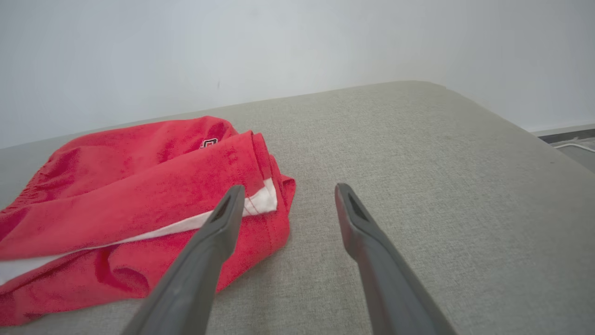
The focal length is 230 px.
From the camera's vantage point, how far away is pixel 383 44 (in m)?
0.524

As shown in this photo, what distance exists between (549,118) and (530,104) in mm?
121

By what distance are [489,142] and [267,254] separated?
0.267m

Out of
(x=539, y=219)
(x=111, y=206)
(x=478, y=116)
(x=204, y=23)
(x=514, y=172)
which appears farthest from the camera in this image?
(x=204, y=23)

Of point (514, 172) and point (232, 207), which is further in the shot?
point (514, 172)

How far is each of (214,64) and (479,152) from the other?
0.527 m

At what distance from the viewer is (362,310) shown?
13.9cm

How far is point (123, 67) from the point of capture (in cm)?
50.5

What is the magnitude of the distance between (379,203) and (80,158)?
11.16 inches

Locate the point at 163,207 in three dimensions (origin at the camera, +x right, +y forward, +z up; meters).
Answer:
(-0.079, 0.135, -0.024)

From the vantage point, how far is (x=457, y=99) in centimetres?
34.8

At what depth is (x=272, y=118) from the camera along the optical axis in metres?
0.330

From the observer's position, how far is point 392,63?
551mm

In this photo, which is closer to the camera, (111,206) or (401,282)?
(401,282)

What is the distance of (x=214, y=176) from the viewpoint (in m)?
0.139

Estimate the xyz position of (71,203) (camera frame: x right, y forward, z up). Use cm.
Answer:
(-15.7, 15.3, -2.5)

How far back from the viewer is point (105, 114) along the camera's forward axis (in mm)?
561

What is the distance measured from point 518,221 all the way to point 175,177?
25.1cm

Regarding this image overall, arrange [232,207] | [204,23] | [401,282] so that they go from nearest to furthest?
[401,282]
[232,207]
[204,23]

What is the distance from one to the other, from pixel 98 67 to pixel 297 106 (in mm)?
487

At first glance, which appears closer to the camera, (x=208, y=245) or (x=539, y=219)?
(x=208, y=245)

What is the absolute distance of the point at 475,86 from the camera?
596 mm

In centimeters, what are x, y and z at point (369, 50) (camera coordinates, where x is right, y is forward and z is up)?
(17.2, 53.0, 27.3)
